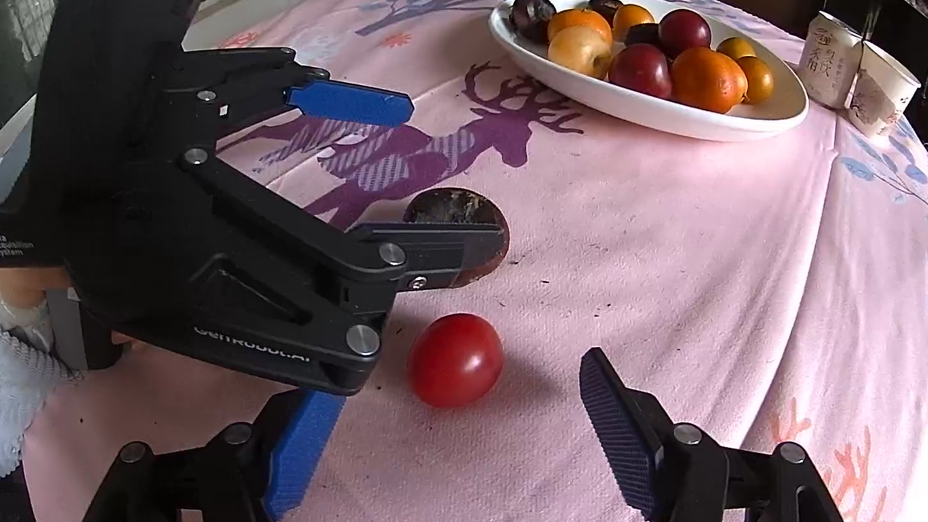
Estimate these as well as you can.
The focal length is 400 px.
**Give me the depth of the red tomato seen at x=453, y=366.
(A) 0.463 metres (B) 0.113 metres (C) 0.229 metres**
B

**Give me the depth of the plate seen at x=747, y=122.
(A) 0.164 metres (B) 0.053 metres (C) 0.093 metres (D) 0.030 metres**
A

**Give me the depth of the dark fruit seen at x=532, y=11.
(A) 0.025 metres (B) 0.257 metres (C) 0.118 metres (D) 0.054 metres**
B

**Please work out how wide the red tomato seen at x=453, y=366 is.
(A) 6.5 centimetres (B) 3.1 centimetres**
B

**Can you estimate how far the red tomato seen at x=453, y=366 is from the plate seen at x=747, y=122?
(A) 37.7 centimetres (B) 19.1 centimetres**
B

